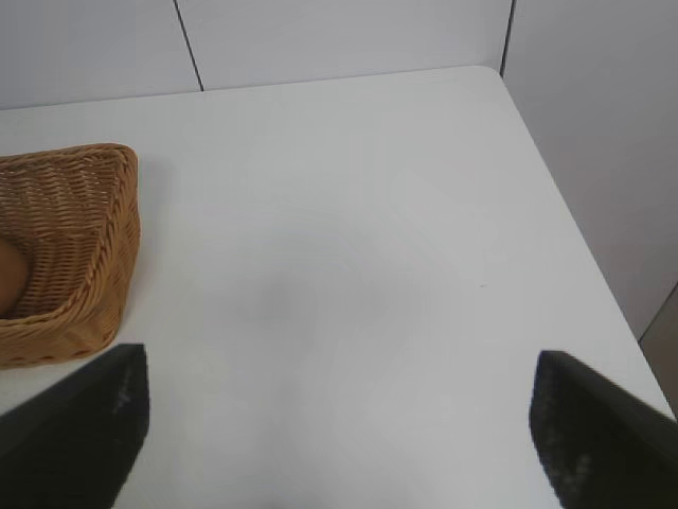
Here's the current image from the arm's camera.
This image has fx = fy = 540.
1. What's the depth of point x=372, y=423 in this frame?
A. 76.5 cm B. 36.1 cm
B.
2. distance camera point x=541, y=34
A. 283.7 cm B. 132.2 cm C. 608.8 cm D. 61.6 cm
D.
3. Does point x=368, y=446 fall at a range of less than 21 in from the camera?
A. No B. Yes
B.
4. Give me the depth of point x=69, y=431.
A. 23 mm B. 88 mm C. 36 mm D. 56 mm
B.
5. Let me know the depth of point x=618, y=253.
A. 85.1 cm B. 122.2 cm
A.
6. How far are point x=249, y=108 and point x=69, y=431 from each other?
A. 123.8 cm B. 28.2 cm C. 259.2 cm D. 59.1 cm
D.
